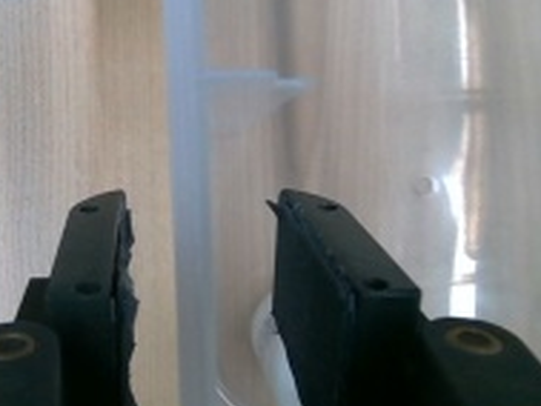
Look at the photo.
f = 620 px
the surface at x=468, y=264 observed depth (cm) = 20.7
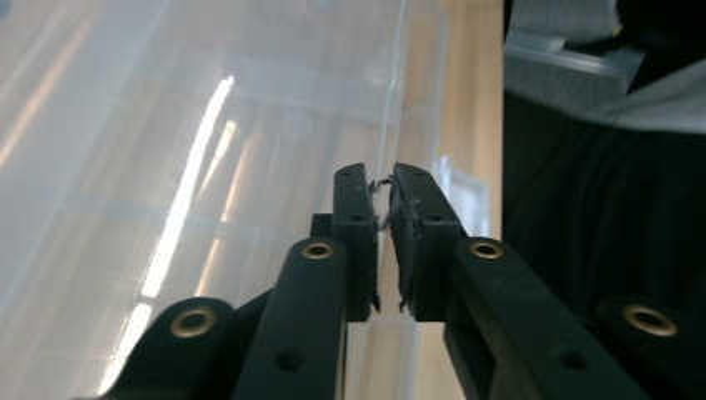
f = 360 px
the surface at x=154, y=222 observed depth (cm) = 20.8
